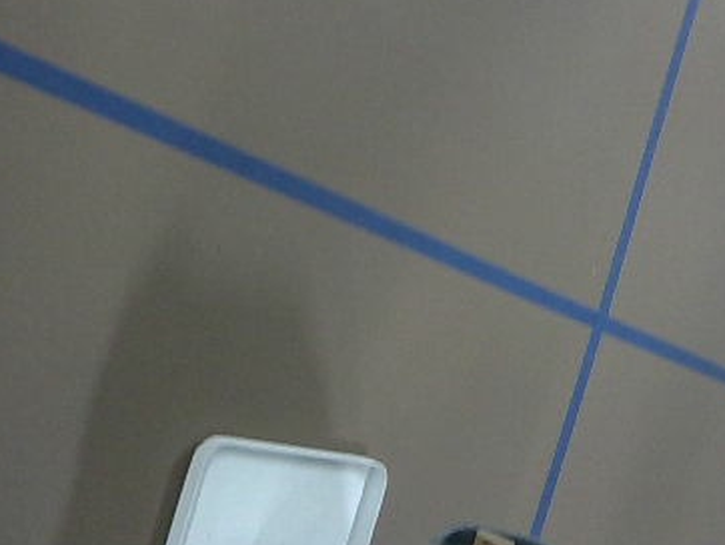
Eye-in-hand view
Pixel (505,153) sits 44 cm from the camera.
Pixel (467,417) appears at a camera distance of 47 cm.
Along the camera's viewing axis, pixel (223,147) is 35 cm out.
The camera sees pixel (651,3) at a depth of 49 cm.
